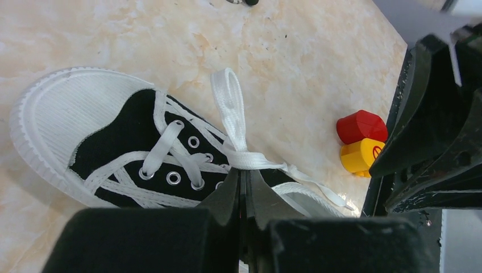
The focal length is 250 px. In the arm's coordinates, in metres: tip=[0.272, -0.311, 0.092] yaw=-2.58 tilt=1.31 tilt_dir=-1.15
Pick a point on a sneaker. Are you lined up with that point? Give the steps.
Sneaker: at (109, 139)
Going straight down, the gripper lands at: (203, 190)
Gap right in the picture ≈ -0.076 m
Gap up in the picture ≈ 0.017 m
Picture right, in the arm's axes = (cos(yaw), sin(yaw)) = (cos(-2.58), sin(-2.58)) = (-0.846, -0.533)
Picture up, in the arm's axes = (-sin(yaw), cos(yaw)) = (0.533, -0.846)
Move = gap right · picture right + gap up · picture up = -0.076 · (-0.846, -0.533) + 0.017 · (0.533, -0.846) = (0.073, 0.026) m
New position = tip + move = (0.272, -0.311) + (0.073, 0.026) = (0.345, -0.285) m
Distance to move = √(0.073² + 0.026²) = 0.077 m
Lined up (within 0.02 m)? 0.077 ≥ 0.02, so no
